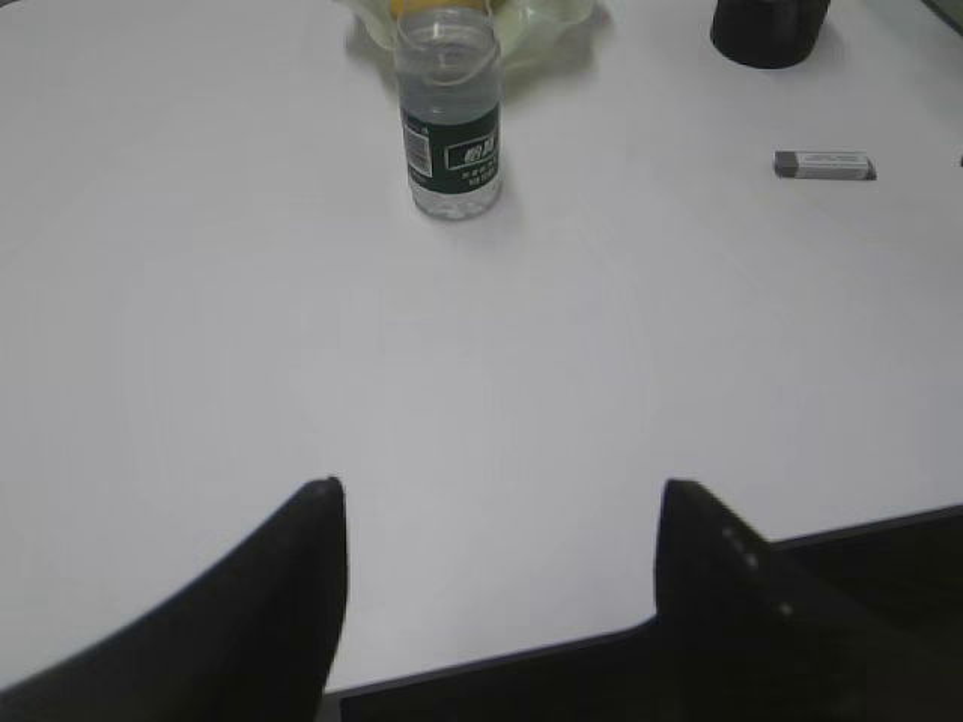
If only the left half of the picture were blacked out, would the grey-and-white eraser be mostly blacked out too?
no
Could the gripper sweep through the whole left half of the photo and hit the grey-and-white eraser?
no
